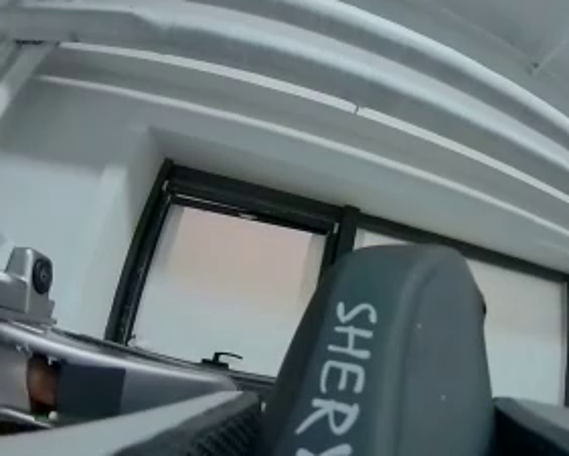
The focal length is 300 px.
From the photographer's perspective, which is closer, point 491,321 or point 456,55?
point 456,55

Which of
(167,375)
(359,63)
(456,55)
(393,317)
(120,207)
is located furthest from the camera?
(120,207)

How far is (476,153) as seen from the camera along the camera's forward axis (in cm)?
118.6

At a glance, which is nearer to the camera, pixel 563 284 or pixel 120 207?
pixel 120 207

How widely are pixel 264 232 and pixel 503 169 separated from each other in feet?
3.946

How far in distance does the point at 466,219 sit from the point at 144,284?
5.071ft

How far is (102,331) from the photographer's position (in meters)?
1.205

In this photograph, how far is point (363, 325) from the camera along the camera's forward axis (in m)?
0.076

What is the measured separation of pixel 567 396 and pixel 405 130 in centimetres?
200.9

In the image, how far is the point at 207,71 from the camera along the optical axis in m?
1.215

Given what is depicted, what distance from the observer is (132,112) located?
1.277m

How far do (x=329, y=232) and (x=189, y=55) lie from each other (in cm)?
95.2

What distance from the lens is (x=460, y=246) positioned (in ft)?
5.011

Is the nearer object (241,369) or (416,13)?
(241,369)

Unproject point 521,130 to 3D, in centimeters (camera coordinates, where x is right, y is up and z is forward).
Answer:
(96.1, 43.7, 100.4)

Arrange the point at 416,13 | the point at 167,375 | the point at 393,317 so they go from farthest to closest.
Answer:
the point at 416,13 → the point at 167,375 → the point at 393,317

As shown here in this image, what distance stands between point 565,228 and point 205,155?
6.613 feet

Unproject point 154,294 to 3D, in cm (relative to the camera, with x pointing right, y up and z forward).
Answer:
(-59.3, -29.1, 139.1)

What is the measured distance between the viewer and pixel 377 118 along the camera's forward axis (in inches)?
46.98

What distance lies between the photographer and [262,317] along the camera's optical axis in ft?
4.552

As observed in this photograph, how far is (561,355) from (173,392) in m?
2.387

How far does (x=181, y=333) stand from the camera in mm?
1347

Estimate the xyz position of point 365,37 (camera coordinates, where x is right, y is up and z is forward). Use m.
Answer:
(0.219, 0.594, 0.849)
